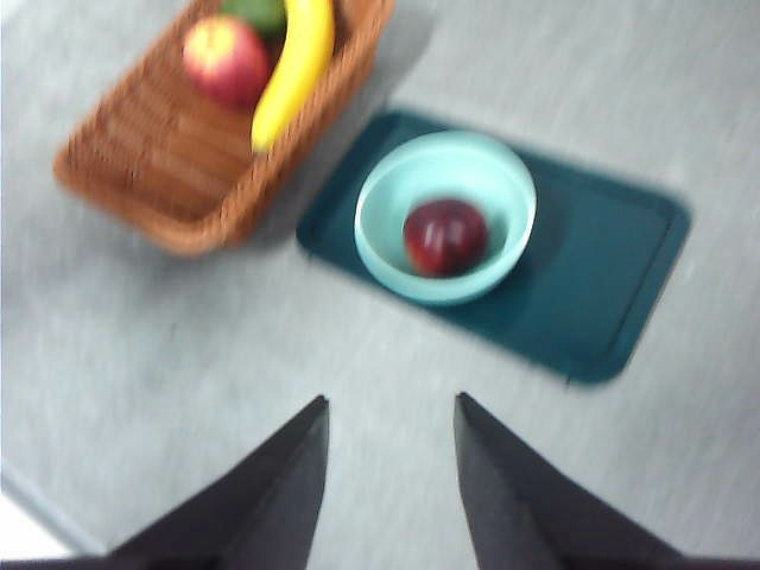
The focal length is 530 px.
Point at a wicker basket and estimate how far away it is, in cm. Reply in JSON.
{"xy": [159, 154], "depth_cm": 50.0}
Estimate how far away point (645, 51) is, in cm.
44.9
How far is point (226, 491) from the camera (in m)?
0.082
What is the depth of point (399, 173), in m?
0.391
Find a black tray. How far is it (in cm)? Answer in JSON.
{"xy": [574, 305], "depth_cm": 37.1}
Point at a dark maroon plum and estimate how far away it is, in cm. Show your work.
Location: (444, 230)
Endpoints: (404, 238), (487, 238)
Span in pixels = 487 − 404 = 83 px
Actual span ≈ 5.6 cm
Depth = focal length × actual span / span in pixels = 530 × 5.6 / 83 = 35.8 cm
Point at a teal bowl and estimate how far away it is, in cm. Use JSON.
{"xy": [460, 165], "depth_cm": 39.1}
